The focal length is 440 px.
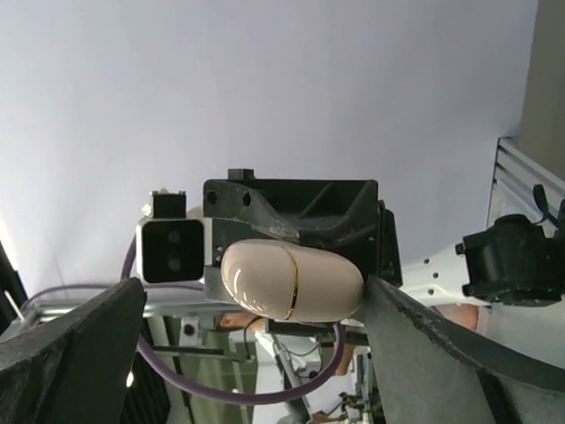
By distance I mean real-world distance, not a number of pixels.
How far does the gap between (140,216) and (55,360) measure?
75.2cm

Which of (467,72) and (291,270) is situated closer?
(291,270)

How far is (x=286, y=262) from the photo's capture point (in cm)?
14.0

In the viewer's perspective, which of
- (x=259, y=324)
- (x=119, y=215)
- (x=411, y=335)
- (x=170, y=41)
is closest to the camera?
(x=411, y=335)

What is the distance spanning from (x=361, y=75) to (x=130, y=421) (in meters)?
3.817

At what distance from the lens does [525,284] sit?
430mm

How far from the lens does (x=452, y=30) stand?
0.654 metres

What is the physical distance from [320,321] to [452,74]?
0.638 metres

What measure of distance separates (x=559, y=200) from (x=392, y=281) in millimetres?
332

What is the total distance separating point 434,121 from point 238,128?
31.6 centimetres

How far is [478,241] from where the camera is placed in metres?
0.469

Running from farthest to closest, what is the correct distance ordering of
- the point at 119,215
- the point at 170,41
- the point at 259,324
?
the point at 259,324 > the point at 119,215 > the point at 170,41

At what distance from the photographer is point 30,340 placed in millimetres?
86

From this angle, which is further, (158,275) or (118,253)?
(118,253)

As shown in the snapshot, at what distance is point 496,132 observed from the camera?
72.0 centimetres

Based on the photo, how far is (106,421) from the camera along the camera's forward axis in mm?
108

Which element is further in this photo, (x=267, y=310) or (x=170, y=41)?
(x=170, y=41)

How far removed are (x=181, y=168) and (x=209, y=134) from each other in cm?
8.0

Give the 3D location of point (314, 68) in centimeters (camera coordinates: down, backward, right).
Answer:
(-22.0, -68.2, 4.9)

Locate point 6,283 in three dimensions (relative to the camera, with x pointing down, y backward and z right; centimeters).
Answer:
(38.9, -229.7, -150.3)

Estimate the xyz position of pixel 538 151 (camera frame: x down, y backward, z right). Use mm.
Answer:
(-84, -622, 356)

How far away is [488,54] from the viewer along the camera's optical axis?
2.185 feet

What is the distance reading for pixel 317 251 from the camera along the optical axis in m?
0.153
